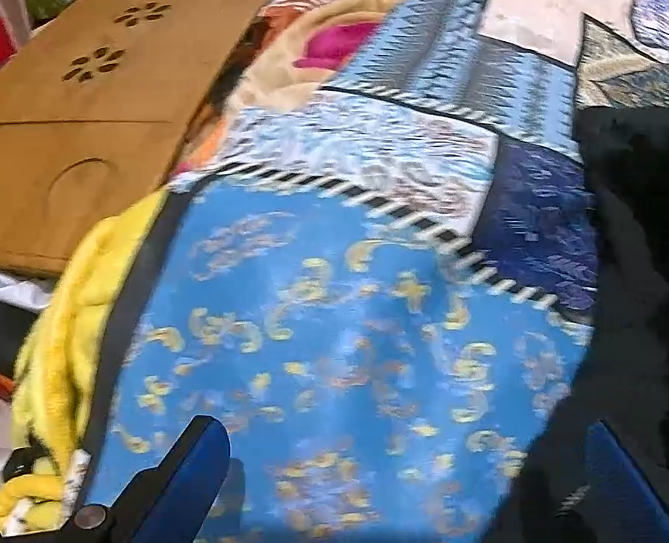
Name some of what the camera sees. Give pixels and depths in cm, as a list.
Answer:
- blue patterned bedcover (347, 337): 15.0 cm

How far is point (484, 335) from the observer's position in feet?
0.533

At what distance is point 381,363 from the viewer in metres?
0.149

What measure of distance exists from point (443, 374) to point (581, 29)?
371 millimetres

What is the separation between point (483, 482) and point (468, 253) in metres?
0.088

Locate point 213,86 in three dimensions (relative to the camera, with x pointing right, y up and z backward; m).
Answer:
(-0.128, 0.187, -0.432)

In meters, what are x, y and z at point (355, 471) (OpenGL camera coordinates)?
(0.005, -0.063, -0.134)

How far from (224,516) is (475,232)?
14.3 centimetres

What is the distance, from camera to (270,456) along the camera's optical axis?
0.138 m

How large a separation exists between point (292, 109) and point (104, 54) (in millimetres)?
334

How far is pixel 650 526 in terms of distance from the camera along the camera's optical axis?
6.2 centimetres

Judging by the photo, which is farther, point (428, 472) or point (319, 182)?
point (319, 182)

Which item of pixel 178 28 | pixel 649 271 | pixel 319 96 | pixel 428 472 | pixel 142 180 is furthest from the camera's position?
pixel 178 28

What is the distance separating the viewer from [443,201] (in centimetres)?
18.2

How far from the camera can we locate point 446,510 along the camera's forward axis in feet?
0.428

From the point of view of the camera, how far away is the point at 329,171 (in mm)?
186

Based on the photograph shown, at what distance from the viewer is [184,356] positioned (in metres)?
0.160

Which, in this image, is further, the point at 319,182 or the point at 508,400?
the point at 319,182
